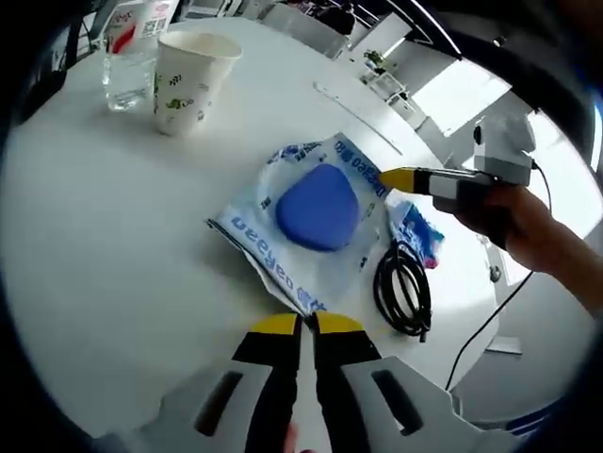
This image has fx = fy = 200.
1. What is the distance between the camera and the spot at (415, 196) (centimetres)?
Roughly 37.2 centimetres
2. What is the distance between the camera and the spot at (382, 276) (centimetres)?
Roughly 18.8 centimetres
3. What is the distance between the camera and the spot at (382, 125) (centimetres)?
Roughly 49.9 centimetres
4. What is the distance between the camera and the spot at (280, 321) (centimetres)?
Roughly 9.3 centimetres
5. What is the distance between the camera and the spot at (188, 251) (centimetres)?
Roughly 10.5 centimetres
